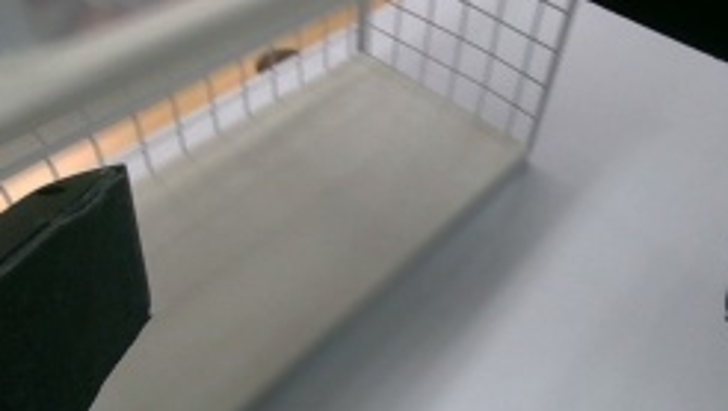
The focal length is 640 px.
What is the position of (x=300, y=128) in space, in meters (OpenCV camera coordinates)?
(-0.042, -0.051, 0.430)

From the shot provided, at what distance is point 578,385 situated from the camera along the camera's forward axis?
1.064 feet

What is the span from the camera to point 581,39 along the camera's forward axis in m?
0.555

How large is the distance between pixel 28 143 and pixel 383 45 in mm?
403

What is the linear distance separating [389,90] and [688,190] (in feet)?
0.719

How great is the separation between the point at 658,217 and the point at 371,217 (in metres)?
0.191

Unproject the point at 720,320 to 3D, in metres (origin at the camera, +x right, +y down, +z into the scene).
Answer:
(0.204, 0.066, 0.356)

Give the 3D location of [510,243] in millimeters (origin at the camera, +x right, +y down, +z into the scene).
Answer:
(90, 23, 389)

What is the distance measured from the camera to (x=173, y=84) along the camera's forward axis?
17.1cm

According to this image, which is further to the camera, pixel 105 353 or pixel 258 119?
pixel 258 119

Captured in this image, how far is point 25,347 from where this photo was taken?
7.1 centimetres

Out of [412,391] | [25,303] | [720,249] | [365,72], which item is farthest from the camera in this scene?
[365,72]

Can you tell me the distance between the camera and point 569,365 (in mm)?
333

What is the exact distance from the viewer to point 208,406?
0.967ft

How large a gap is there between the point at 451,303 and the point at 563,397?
0.253 ft

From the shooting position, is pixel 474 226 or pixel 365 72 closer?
pixel 474 226

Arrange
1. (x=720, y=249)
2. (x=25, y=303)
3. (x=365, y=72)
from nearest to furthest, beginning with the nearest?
1. (x=25, y=303)
2. (x=720, y=249)
3. (x=365, y=72)

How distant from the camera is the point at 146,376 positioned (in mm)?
303

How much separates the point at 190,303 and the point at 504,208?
200mm

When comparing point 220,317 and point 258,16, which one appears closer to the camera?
point 258,16

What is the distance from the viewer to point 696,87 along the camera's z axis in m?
0.517

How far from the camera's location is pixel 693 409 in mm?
318

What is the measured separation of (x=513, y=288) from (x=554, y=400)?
0.070 metres
